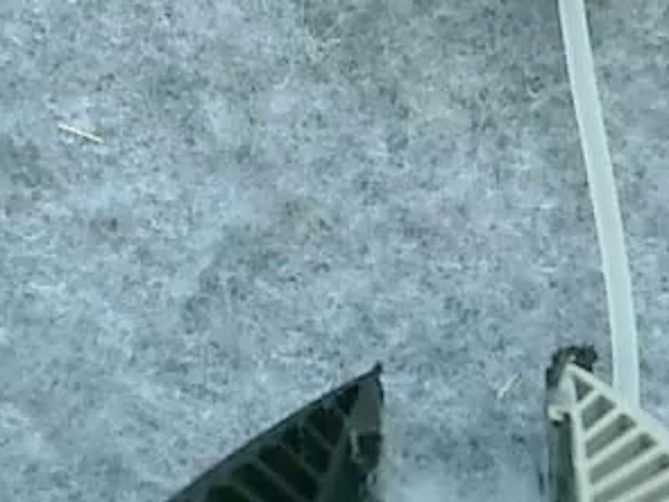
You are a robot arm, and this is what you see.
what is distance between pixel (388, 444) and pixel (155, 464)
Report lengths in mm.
31 mm
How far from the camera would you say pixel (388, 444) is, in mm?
131 mm
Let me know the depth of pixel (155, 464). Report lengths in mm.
137 mm
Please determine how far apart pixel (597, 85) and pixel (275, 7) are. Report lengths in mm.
44 mm
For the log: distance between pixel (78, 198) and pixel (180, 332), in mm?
23 mm
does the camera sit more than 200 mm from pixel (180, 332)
No
